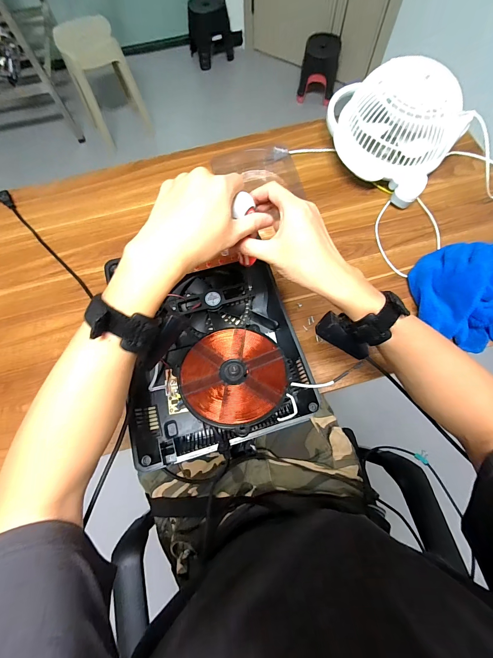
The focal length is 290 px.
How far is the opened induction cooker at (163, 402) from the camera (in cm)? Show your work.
Opposite edges: (129, 433), (311, 373)
Physical size ≈ 30.1 cm
Size in pixels = √((311 − 129)² + (433 − 373)²) = 192 px
Depth = focal length × physical size / size in pixels = 290 × 30.1 / 192 = 45.5 cm
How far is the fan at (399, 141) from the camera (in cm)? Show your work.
Opposite edges: (439, 62), (355, 175)
Physical size ≈ 27.3 cm
Size in pixels = √((439 − 355)² + (175 − 62)²) = 141 px
Depth = focal length × physical size / size in pixels = 290 × 27.3 / 141 = 56.1 cm
